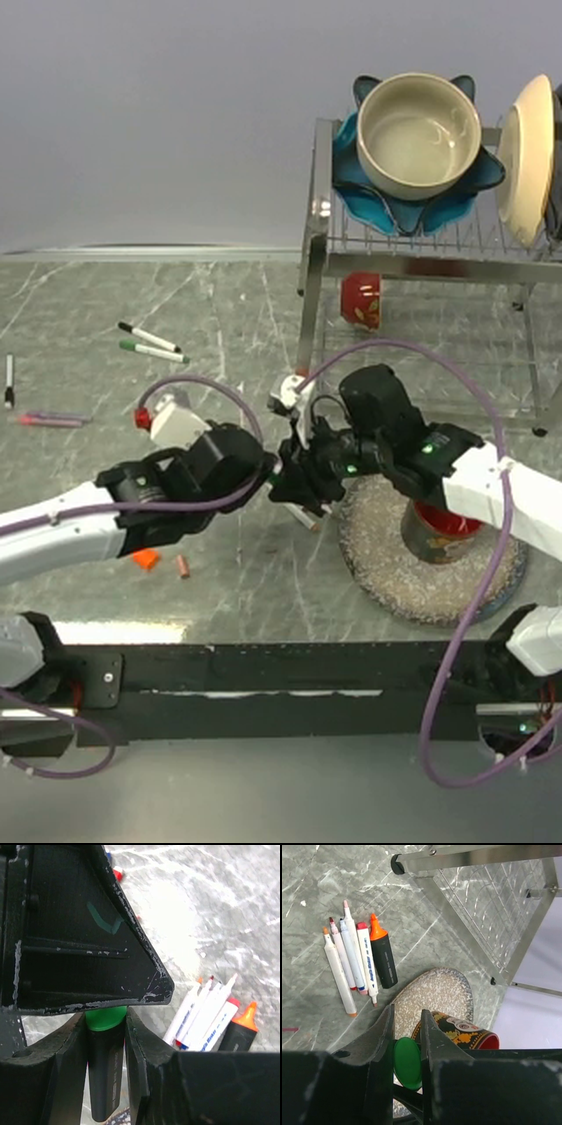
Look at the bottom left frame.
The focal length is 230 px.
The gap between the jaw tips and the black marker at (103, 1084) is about 4.4 centimetres.
